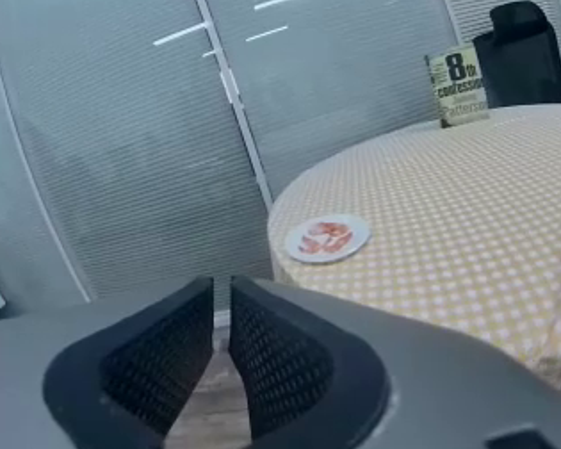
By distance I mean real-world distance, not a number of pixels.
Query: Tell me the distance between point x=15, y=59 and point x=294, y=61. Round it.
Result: 134 centimetres
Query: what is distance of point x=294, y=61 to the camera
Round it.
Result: 96 centimetres
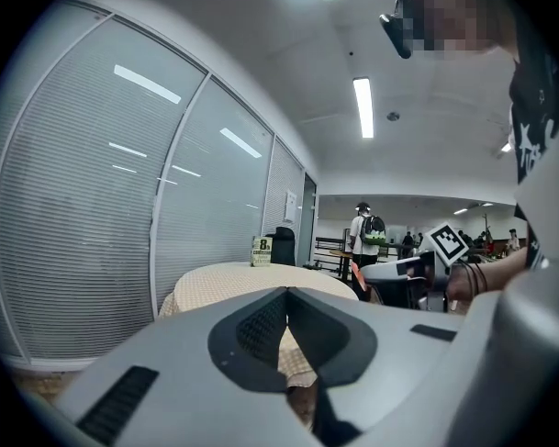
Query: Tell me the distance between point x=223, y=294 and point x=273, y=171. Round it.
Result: 157 centimetres
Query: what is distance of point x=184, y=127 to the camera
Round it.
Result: 78 centimetres
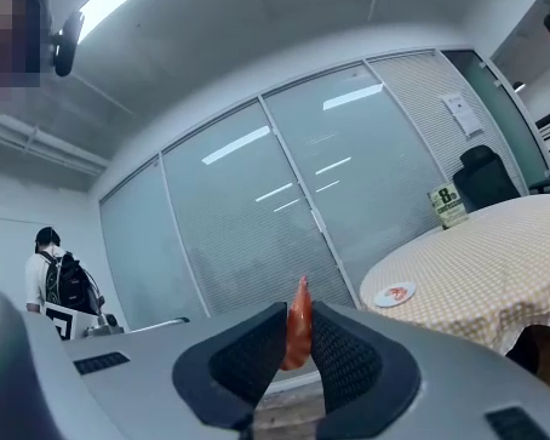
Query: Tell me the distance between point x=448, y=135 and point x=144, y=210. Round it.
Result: 286 centimetres
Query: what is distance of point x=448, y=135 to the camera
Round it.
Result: 108 centimetres
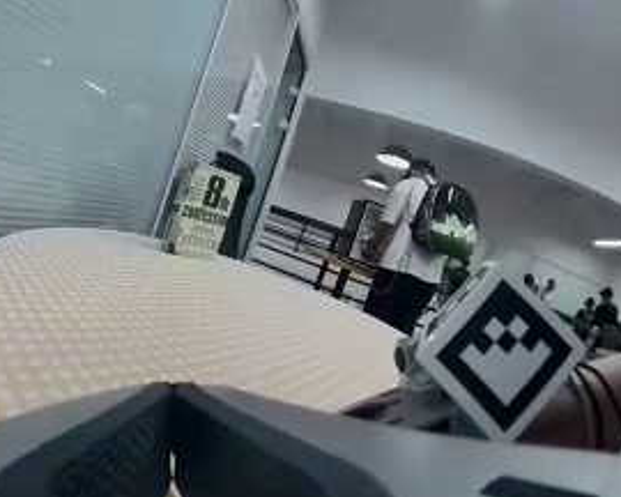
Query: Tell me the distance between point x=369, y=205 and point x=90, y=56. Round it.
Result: 223 centimetres
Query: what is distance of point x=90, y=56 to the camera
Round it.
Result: 65 centimetres
